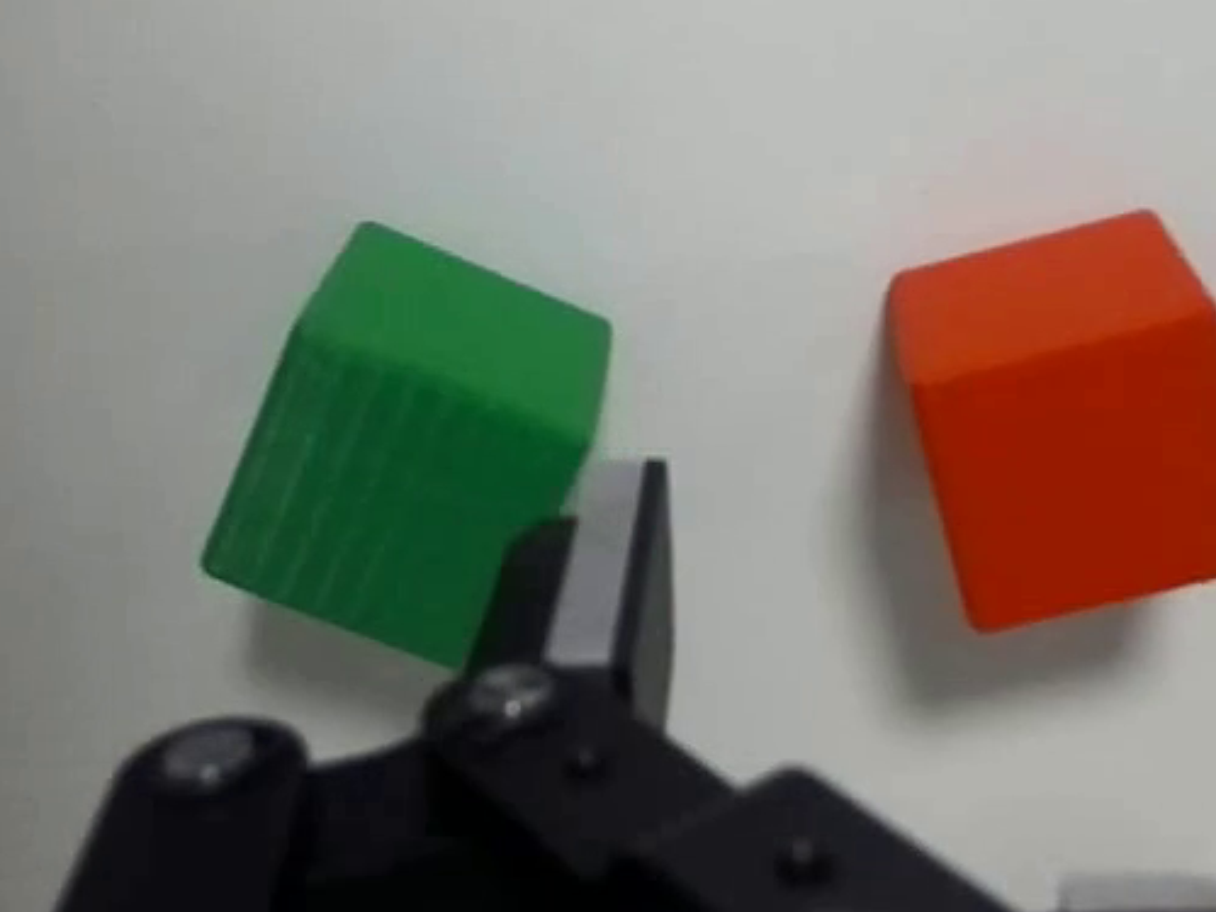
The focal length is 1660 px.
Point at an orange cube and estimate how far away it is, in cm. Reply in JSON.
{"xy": [1056, 331], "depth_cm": 25.9}
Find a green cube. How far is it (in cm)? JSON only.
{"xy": [438, 380], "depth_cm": 25.7}
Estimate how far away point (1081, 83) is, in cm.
29.1
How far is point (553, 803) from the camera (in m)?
0.104
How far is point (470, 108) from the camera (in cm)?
29.2
